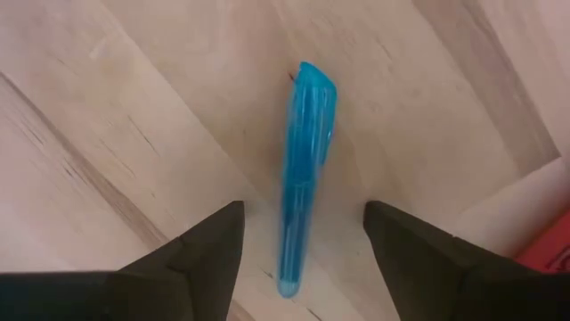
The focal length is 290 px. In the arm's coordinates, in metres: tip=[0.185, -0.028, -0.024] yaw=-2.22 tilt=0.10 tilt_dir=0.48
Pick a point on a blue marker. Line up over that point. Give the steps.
Blue marker: pixel (304, 174)
Where the gripper would land: (309, 211)
Error right in the picture ≈ -0.003 m
Error up in the picture ≈ 0.019 m
Picture right, in the arm's axes = (cos(yaw), sin(yaw)) = (cos(-2.22), sin(-2.22)) = (-0.605, -0.797)
Picture up, in the arm's axes = (-sin(yaw), cos(yaw)) = (0.797, -0.605)
Move = error right × picture right + error up × picture up = -0.003 × (-0.605, -0.797) + 0.019 × (0.797, -0.605) = (0.017, -0.009) m
Target = tip + move = (0.185, -0.028) + (0.017, -0.009) = (0.202, -0.037) m
Distance to move = √(0.017² + (-0.009)²) = 0.019 m
Already lined up (within 0.02 m)? 0.019 < 0.02, so yes
